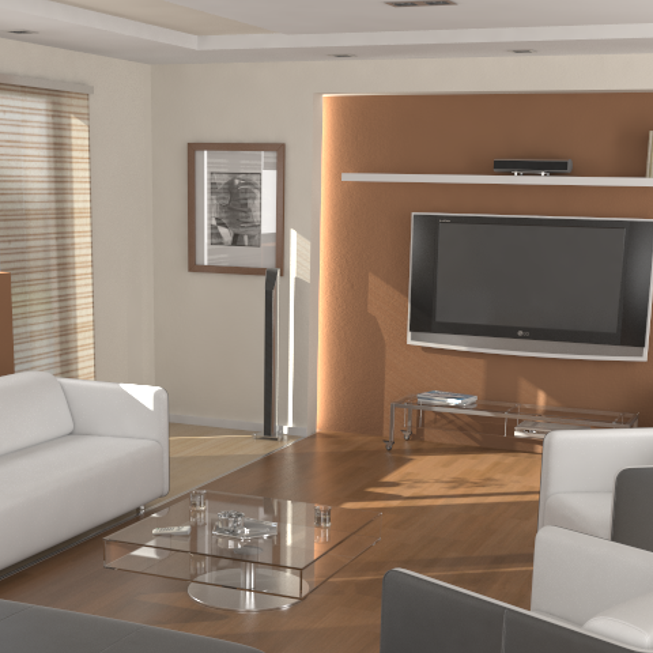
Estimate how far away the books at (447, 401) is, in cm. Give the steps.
Opposite edges: (417, 397), (477, 401)
Real size ≈ 40.1 cm
Size in the image = sqrt((477 - 417)^2 + (401 - 397)^2) = 60 px
Focal length ≈ 1210 px
Depth = focal length * real size / size in the image = 1210 * 40.1 / 60 = 808.7 cm
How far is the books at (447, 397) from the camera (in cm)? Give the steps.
Opposite edges: (417, 395), (477, 401)
Real size ≈ 40.0 cm
Size in the image = sqrt((477 - 417)^2 + (401 - 395)^2) = 60 px
Depth = focal length * real size / size in the image = 1210 * 40.0 / 60 = 806.7 cm
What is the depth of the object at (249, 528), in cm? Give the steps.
Opposite edges: (213, 527), (277, 530)
Real size ≈ 27.3 cm
Size in the image = sqrt((277 - 213)^2 + (530 - 527)^2) = 64 px
Depth = focal length * real size / size in the image = 1210 * 27.3 / 64 = 516.1 cm
